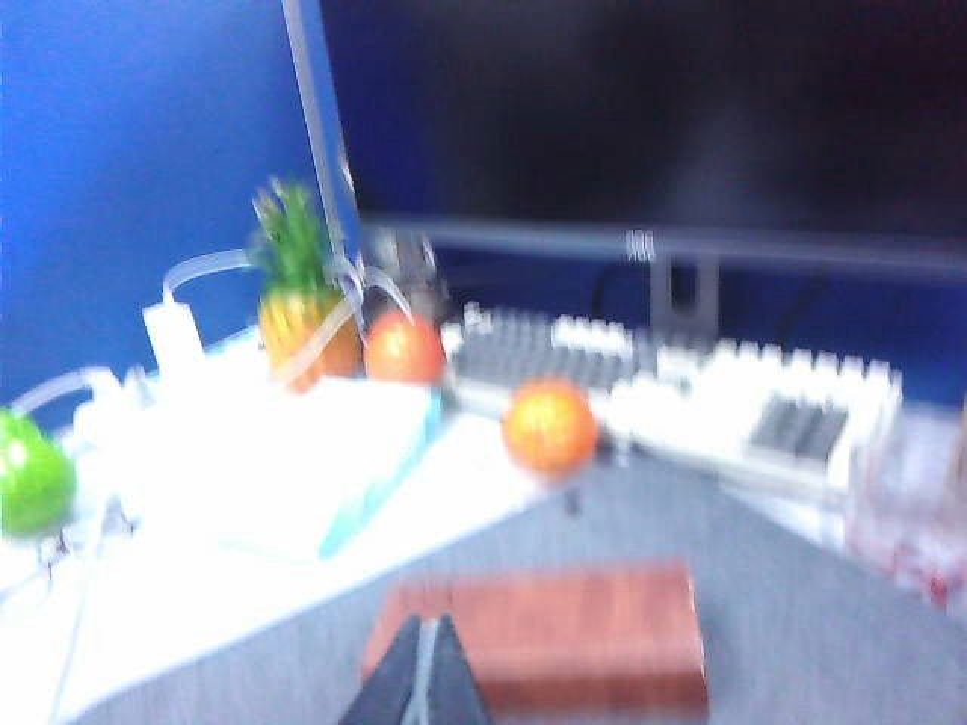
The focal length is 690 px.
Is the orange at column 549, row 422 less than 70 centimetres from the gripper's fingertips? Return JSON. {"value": true}
